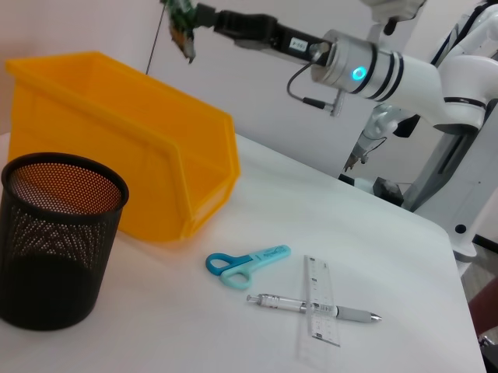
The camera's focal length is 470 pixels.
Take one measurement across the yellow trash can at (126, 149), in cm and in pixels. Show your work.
Actual size ≈ 24.1 cm
Opposite edges: (14, 95), (228, 198)
Apparent size = √((228 − 14)² + (198 − 95)²) = 237 px
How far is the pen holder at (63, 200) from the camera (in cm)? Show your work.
Actual size ≈ 12.9 cm
Opposite edges: (64, 154), (64, 327)
Apparent size = 327 − 154 = 173 px
Depth = focal length × actual size / apparent size = 470 × 12.9 / 173 = 35.0 cm
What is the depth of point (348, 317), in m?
0.48
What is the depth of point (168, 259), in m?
0.47
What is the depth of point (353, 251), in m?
0.62
